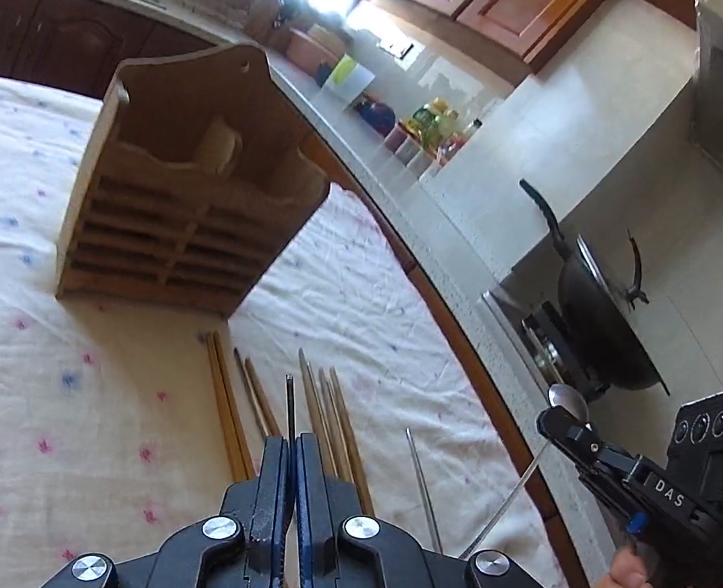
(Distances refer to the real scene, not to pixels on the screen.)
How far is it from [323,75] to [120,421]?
147.6cm

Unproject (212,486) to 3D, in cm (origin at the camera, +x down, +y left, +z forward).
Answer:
(11.1, 8.4, 21.4)

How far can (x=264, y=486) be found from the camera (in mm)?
94

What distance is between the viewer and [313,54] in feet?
4.94

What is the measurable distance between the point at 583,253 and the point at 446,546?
1.971 ft

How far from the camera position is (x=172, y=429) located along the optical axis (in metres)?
0.22

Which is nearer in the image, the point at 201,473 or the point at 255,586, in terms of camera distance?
the point at 255,586

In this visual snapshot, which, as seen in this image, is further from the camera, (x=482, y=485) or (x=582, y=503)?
(x=582, y=503)

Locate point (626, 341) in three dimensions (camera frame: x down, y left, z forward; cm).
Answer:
(6.7, -47.1, 63.2)

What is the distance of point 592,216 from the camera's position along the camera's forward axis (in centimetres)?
86.8

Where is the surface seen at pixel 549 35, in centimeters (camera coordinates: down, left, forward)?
(-66.7, -51.4, 86.1)

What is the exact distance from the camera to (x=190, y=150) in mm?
257

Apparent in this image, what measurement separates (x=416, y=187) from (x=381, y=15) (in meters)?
1.27

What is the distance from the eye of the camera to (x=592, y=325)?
0.69m

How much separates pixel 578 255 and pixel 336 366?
1.926 feet

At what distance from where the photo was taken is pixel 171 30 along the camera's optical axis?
0.98 metres

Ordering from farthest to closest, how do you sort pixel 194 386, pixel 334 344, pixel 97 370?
pixel 334 344
pixel 194 386
pixel 97 370

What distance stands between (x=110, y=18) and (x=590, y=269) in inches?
51.79

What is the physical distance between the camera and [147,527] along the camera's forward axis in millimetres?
168

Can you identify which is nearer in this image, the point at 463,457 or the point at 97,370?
the point at 97,370

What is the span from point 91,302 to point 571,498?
0.58 meters

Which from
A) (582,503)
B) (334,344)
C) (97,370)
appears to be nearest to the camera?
(97,370)

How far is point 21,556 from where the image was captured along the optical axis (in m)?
0.11
